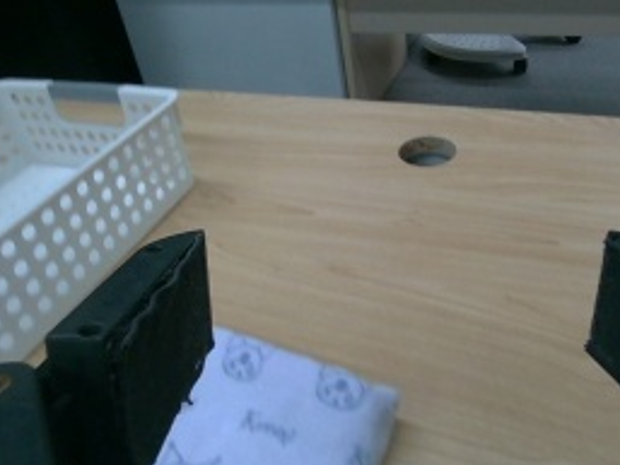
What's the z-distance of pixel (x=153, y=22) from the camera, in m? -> It's 1.604m away.
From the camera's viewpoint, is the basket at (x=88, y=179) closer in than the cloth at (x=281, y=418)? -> No.
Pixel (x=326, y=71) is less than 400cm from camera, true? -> Yes.
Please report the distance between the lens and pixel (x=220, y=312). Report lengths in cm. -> Pixel (x=220, y=312) sits about 33.6cm away.
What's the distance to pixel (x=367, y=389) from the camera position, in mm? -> 236mm from the camera.
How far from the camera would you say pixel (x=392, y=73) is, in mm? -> Looks like 1850mm.
